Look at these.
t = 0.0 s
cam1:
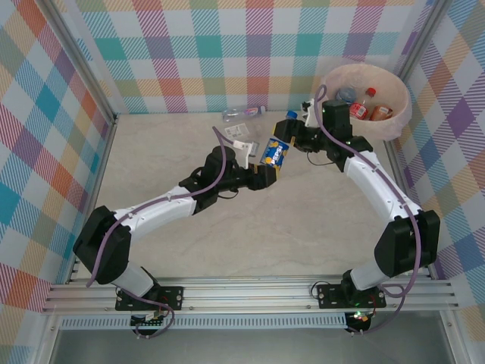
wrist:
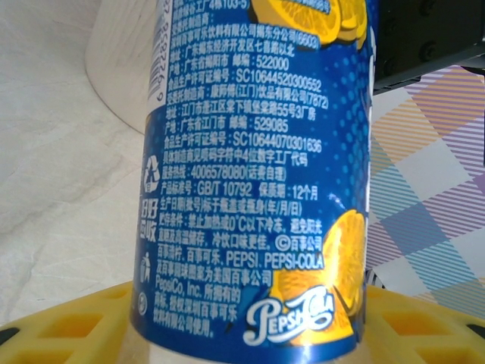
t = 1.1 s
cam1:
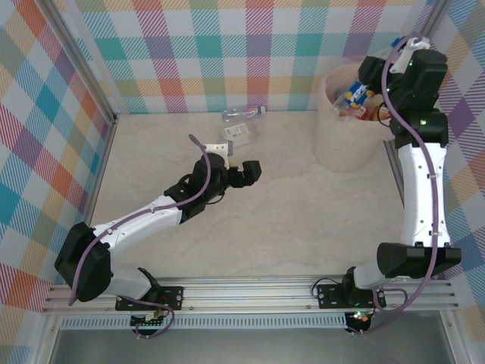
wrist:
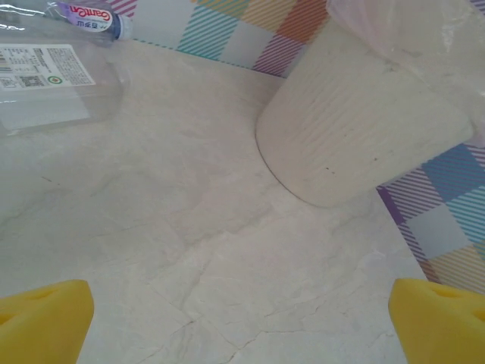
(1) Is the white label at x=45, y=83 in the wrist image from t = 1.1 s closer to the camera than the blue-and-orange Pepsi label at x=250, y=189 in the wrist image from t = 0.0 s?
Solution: no
